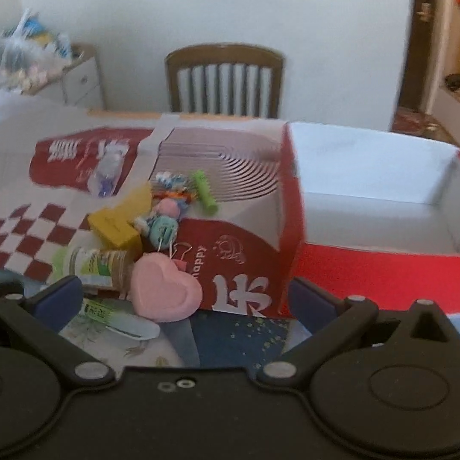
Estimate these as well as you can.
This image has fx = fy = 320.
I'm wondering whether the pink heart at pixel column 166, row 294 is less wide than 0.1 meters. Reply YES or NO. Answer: YES
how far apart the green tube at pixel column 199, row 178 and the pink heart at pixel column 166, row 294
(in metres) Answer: 0.208 meters
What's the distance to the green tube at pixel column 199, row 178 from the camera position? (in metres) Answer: 0.453 meters
